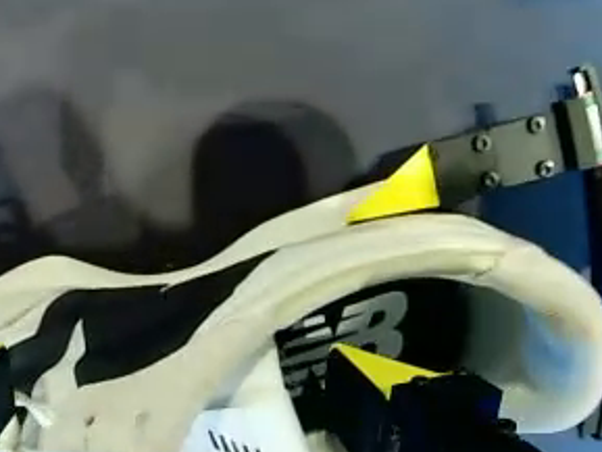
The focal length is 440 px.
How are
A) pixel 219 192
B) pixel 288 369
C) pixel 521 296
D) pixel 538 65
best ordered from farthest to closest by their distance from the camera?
pixel 538 65 → pixel 219 192 → pixel 288 369 → pixel 521 296

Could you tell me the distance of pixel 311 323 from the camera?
15.9 cm

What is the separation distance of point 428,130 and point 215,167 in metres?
0.100

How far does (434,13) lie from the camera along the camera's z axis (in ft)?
0.642

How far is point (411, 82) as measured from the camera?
19.5 centimetres

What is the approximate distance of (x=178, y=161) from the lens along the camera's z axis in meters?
0.178

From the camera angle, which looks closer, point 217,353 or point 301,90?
point 217,353

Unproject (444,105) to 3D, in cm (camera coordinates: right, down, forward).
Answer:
(7.2, -5.4, 19.9)

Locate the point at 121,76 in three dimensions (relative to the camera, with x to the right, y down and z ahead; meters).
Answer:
(-0.075, -0.065, 0.170)

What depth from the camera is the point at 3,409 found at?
3.31 inches

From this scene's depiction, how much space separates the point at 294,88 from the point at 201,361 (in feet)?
0.419

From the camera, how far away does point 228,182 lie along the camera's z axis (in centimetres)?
18.3

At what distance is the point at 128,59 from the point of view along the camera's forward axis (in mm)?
170

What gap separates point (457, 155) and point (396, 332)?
0.068m

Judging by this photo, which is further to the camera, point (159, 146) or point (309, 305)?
point (159, 146)

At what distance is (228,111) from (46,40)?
3.58 inches

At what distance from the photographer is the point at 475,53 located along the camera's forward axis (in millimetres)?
201

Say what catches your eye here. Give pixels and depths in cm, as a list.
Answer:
- shoe (217, 386): 9.3 cm
